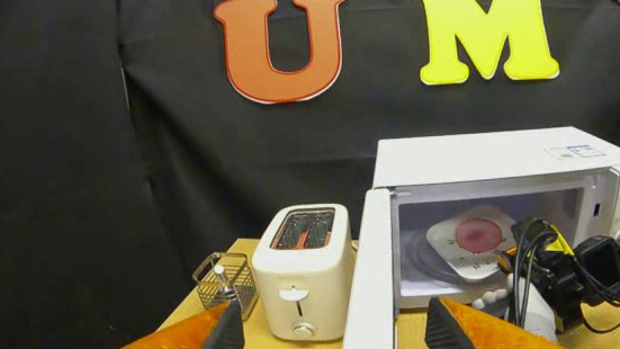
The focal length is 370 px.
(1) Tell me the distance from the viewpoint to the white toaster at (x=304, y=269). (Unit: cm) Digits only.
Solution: 40.5
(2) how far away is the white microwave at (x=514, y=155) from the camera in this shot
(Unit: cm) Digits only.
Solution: 44.2
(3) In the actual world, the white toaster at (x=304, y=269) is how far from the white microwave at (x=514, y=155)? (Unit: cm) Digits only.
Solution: 33.1
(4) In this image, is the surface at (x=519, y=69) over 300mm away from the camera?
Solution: yes
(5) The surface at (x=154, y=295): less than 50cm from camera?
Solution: no
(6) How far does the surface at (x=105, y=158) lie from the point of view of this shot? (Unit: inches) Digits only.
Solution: 28.1
